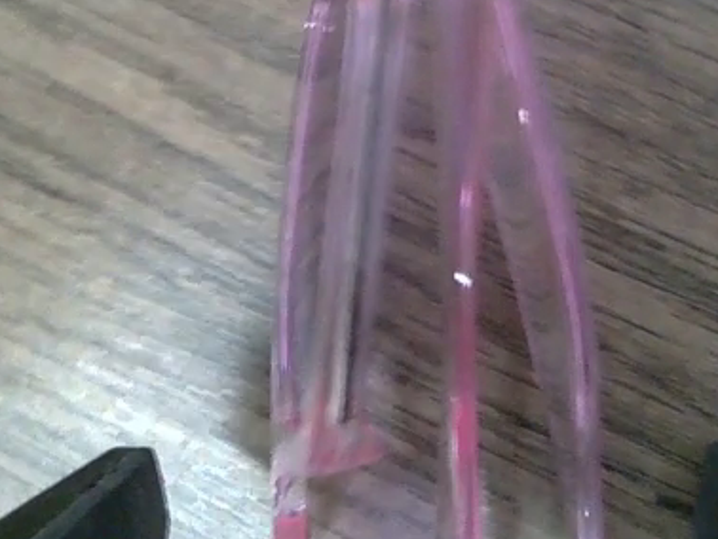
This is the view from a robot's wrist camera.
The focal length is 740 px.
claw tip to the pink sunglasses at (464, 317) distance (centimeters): 2
